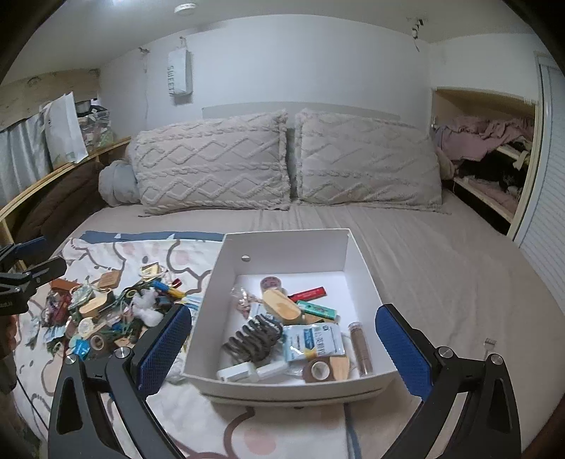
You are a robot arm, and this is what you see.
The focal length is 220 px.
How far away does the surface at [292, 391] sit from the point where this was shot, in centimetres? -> About 19.9 cm.
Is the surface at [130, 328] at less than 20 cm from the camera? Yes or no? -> no
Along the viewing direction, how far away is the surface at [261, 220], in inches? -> Around 29.2 in.
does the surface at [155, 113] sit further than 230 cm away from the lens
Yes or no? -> no
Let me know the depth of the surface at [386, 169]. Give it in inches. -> Maybe 29.9 in.
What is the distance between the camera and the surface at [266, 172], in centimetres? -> 78.4 cm.
